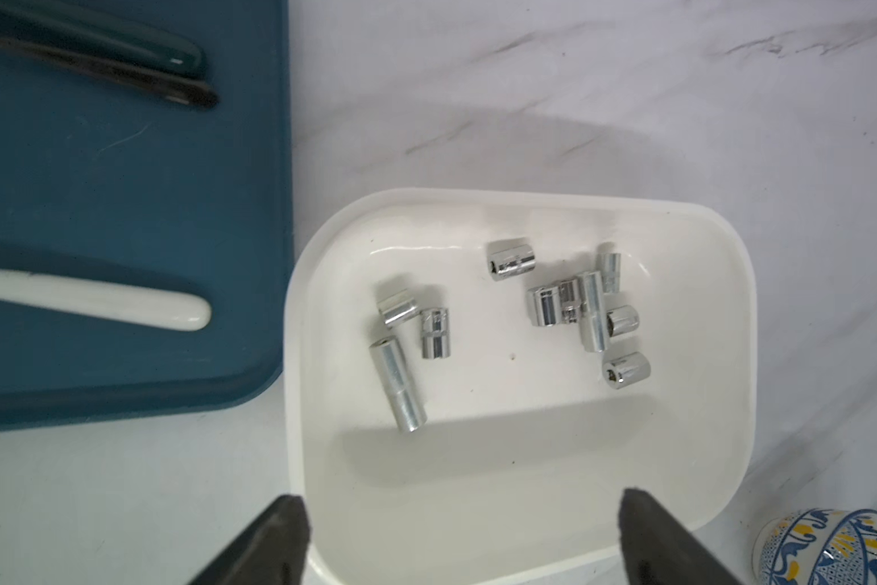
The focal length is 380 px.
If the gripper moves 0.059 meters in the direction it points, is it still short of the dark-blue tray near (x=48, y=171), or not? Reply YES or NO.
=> YES
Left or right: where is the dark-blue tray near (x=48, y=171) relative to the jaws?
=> left
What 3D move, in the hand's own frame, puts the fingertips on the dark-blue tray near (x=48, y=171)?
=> 0.173 meters left / 0.055 meters up / 0.108 meters forward
